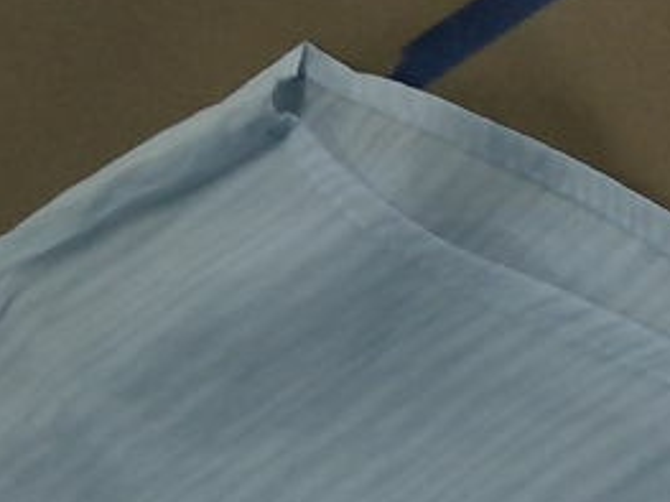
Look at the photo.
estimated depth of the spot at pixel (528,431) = 24.3 cm
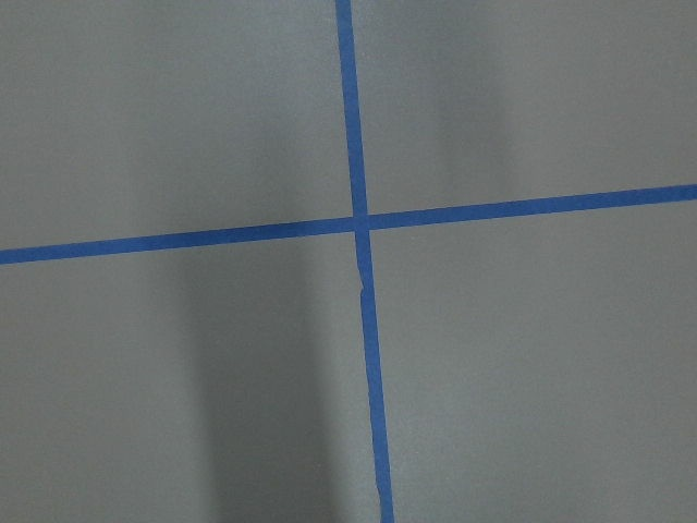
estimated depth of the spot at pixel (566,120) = 32.8 cm
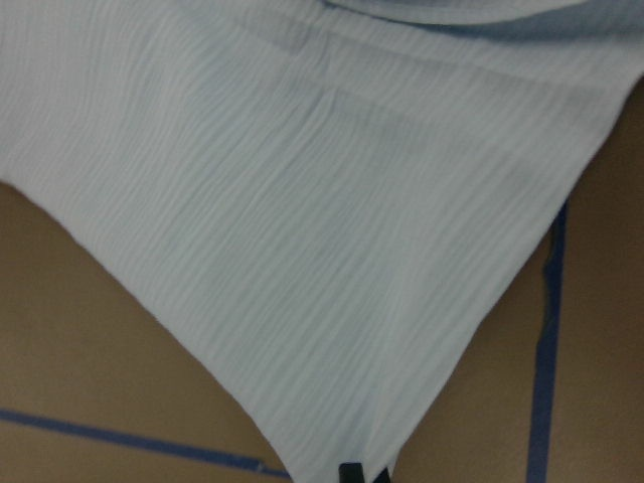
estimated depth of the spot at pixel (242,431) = 28.9 cm
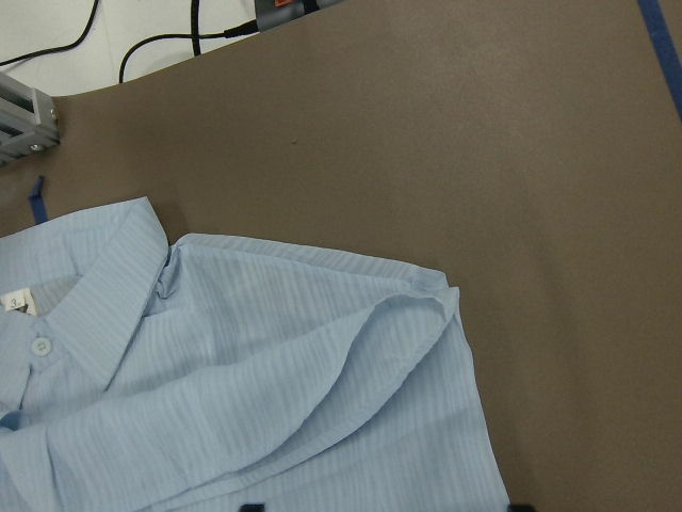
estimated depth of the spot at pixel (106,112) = 33.3 cm
